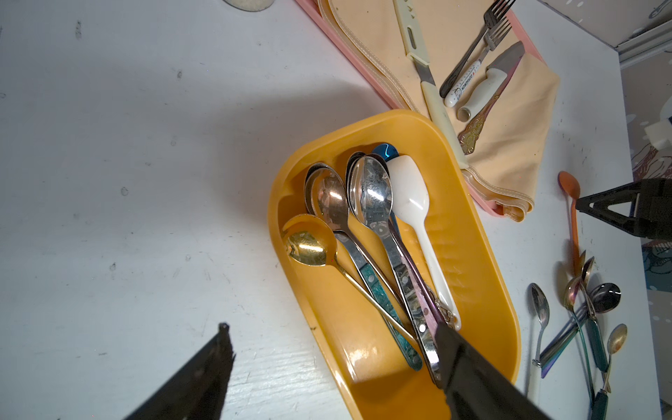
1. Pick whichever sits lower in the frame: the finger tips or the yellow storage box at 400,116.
the finger tips
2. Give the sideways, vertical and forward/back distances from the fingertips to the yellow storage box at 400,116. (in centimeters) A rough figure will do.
5 right, 6 up and 13 forward
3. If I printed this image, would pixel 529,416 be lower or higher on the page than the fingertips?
lower
